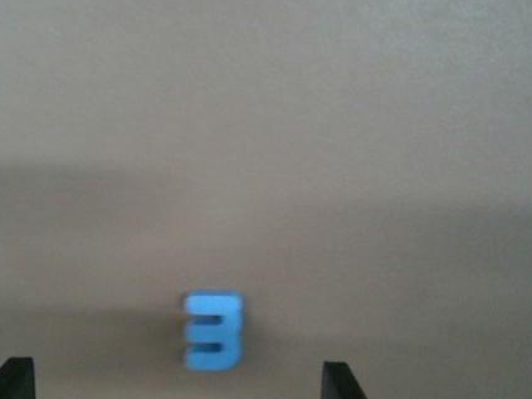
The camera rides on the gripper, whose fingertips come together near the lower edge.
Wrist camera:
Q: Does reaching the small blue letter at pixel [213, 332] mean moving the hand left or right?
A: Right.
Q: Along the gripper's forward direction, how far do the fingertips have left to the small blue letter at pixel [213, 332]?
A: Approx. 0.050 m.
